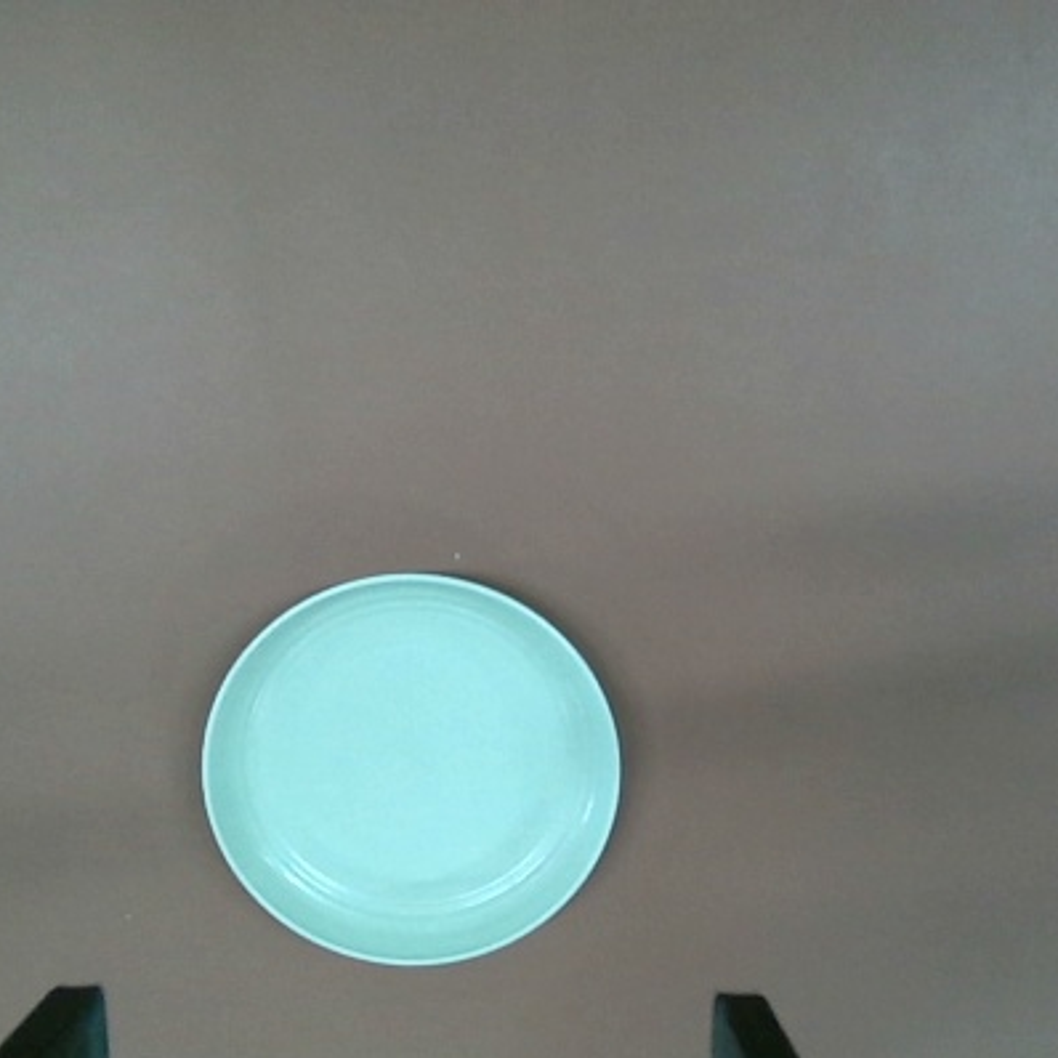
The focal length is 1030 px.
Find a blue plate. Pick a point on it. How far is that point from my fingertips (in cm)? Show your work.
Where the fingertips would meet: at (420, 1016), depth ≈ 16.4 cm
Blue plate: at (413, 758), depth ≈ 50.2 cm
Forward = object depth - fingertip depth = 50.2 - 16.4 = 33.8 cm
Right of the fingertips ≈ -2.6 cm
Down from the fingertips ≈ -0.3 cm
Distance = sqrt(forward^2 + right^2 + down^2) = sqrt(33.8^2 + (-2.6)^2 + (-0.3)^2) = 33.9 cm
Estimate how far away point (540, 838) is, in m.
0.51
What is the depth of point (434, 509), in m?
0.48
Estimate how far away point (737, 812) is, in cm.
51.6
